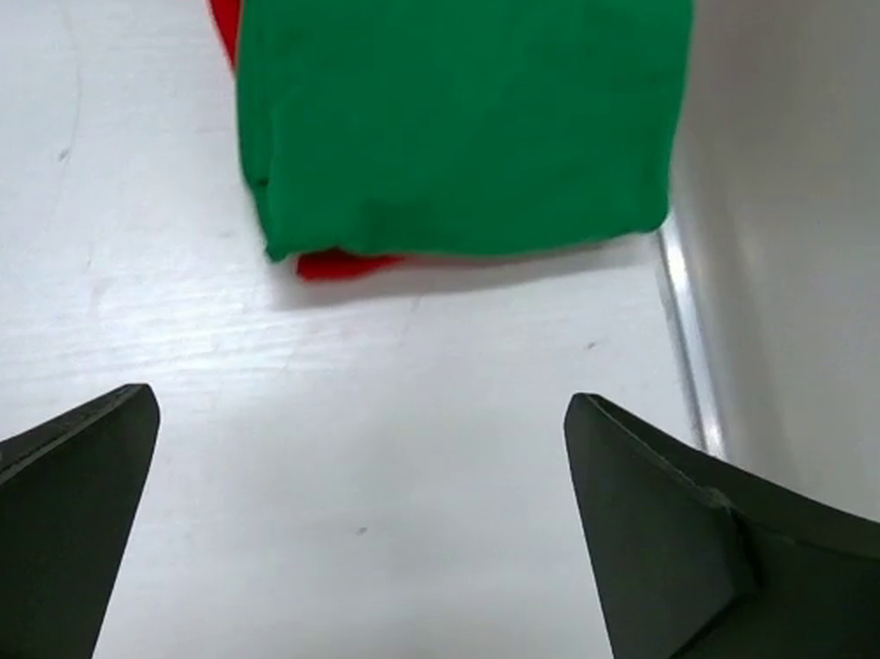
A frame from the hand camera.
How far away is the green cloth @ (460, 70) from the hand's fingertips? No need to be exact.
26 cm
